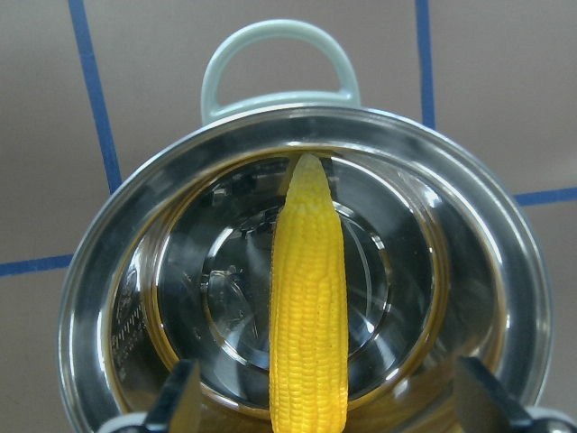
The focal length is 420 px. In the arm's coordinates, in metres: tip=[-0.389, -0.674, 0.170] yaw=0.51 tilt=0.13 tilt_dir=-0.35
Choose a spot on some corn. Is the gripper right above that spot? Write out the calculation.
Corn: at (309, 328)
Spot straight below the gripper: (302, 295)
Error right in the picture ≈ 0.004 m
Error up in the picture ≈ -0.021 m
Picture right, in the arm's axes = (cos(yaw), sin(yaw)) = (cos(0.51), sin(0.51)) = (0.873, 0.488)
Picture up, in the arm's axes = (-sin(yaw), cos(yaw)) = (-0.488, 0.873)
Move = error right × picture right + error up × picture up = 0.004 × (0.873, 0.488) + (-0.021) × (-0.488, 0.873) = (0.014, -0.016) m
Target = tip + move = (-0.389, -0.674) + (0.014, -0.016) = (-0.375, -0.690) m
Distance to move = √(0.014² + (-0.016)²) = 0.021 m
Lined up (within 0.02 m)? 0.021 ≥ 0.02, so no
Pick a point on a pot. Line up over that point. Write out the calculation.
Pot: at (167, 281)
Spot straight below the gripper: (302, 295)
Error right in the picture ≈ -0.080 m
Error up in the picture ≈ -0.001 m
Picture right, in the arm's axes = (cos(yaw), sin(yaw)) = (cos(0.51), sin(0.51)) = (0.873, 0.488)
Picture up, in the arm's axes = (-sin(yaw), cos(yaw)) = (-0.488, 0.873)
Move = error right × picture right + error up × picture up = -0.080 × (0.873, 0.488) + (-0.001) × (-0.488, 0.873) = (-0.069, -0.040) m
Target = tip + move = (-0.389, -0.674) + (-0.069, -0.040) = (-0.458, -0.714) m
Distance to move = √((-0.069)² + (-0.040)²) = 0.080 m
Lined up before the move (within 0.02 m)? 0.080 ≥ 0.02, so no
